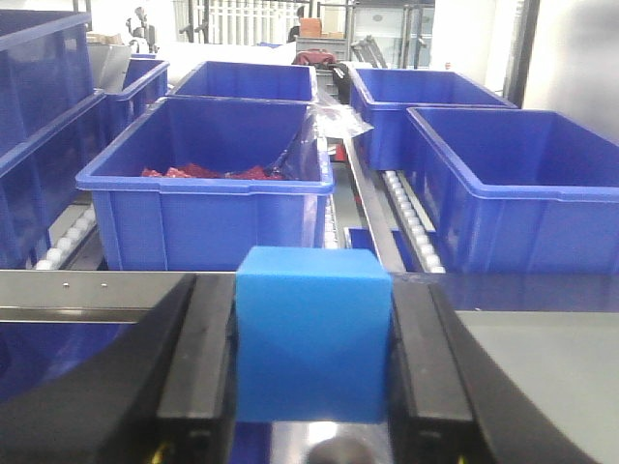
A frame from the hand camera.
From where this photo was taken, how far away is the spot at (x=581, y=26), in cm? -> Roughly 116.6 centimeters from the viewpoint.
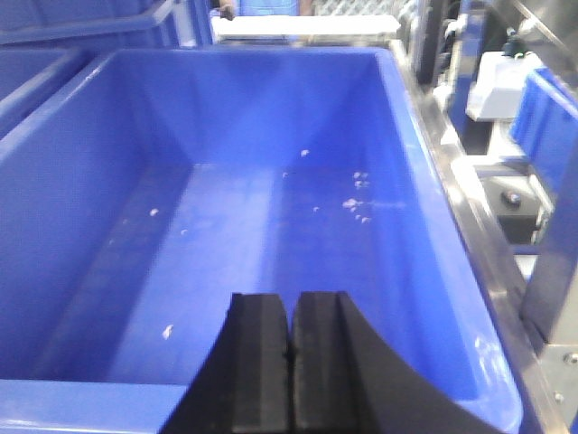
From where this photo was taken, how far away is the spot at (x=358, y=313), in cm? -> Roughly 10.2 centimeters from the viewpoint.
